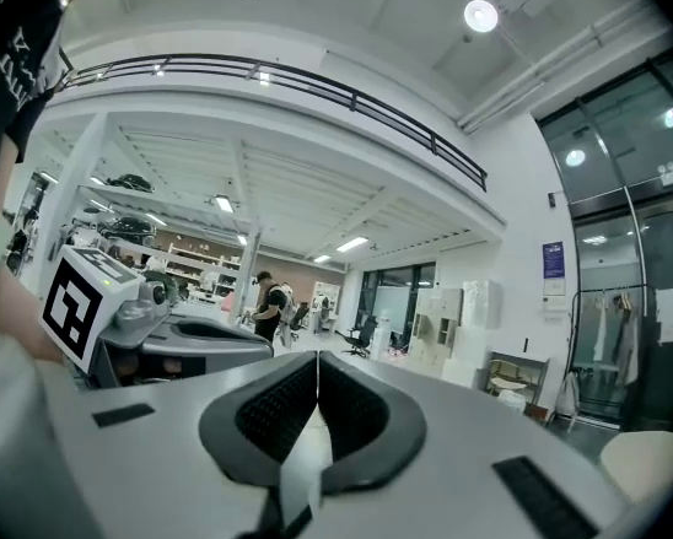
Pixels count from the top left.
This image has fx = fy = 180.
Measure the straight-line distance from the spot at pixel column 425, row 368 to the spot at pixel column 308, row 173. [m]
Best guess: 3.386 metres.
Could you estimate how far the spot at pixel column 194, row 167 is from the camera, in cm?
Approximately 212.6 centimetres.
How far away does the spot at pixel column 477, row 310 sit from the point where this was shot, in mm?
2199 millimetres or so.
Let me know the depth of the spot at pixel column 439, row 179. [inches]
Estimated at 71.9 inches.
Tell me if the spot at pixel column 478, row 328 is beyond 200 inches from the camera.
No
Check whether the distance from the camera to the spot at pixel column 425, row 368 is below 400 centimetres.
Yes
